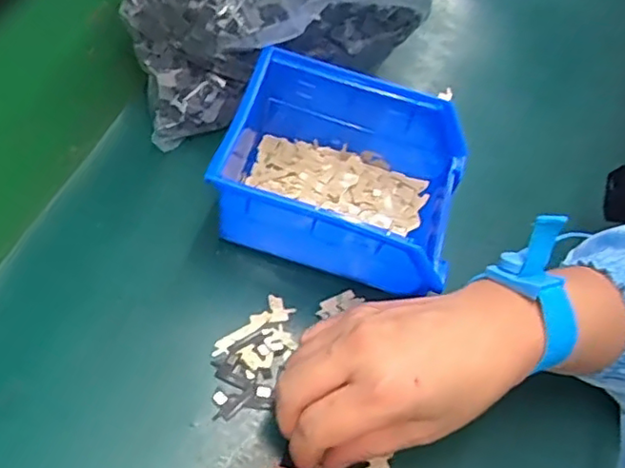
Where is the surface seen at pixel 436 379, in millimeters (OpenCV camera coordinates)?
(54, 63, 276)

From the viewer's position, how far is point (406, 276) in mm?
355

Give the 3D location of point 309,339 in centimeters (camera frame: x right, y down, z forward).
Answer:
(-0.2, 5.3, 32.1)

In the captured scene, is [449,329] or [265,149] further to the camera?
[265,149]

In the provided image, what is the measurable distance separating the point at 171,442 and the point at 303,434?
7.8 cm

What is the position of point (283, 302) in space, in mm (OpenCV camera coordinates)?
(-17, 40, 370)

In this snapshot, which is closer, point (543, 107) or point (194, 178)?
point (194, 178)

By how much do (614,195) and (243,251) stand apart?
0.23 metres

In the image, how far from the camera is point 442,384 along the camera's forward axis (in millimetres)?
277

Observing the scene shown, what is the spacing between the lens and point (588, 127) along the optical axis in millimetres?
504

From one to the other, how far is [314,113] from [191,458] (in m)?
0.22

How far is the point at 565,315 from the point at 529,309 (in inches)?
0.78

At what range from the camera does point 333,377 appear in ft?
0.94

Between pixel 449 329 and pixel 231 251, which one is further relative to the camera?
pixel 231 251

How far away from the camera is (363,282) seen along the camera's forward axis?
379 millimetres

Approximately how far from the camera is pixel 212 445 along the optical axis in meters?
0.32

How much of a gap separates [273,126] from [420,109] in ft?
0.32

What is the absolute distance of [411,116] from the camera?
38.6 centimetres

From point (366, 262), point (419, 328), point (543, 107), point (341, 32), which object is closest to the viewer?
point (419, 328)

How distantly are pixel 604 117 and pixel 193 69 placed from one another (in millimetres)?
323

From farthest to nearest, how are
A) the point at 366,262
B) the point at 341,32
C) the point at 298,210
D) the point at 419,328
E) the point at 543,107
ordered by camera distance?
the point at 543,107
the point at 341,32
the point at 366,262
the point at 298,210
the point at 419,328

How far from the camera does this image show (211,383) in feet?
1.11

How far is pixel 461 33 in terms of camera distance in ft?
1.73
